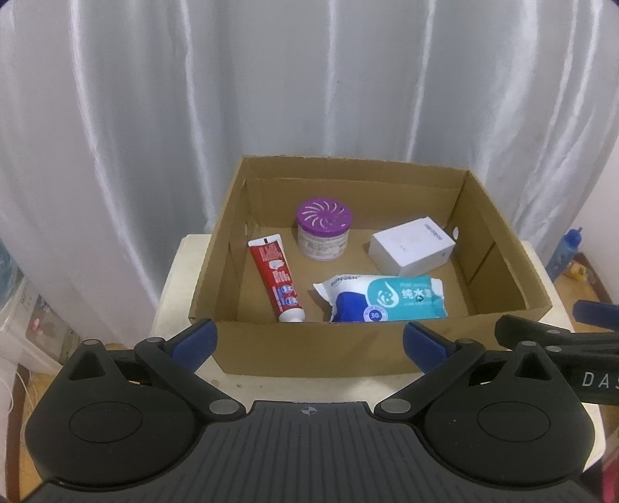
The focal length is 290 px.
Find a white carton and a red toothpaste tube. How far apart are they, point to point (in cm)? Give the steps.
White carton: at (412, 248), depth ≈ 29.3 cm
Red toothpaste tube: at (276, 283), depth ≈ 27.7 cm
Difference across the image ≈ 14.7 cm
Depth difference = 29.3 - 27.7 = 1.6 cm
Total distance = √(difference across the image² + depth difference²) = √(14.7² + 1.6²) = 14.8 cm
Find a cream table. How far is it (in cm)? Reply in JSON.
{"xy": [174, 283], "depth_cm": 30.6}
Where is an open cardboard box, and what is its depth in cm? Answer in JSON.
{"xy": [310, 356], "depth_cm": 20.1}
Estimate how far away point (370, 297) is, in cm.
23.5
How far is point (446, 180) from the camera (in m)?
0.292
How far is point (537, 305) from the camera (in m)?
0.182
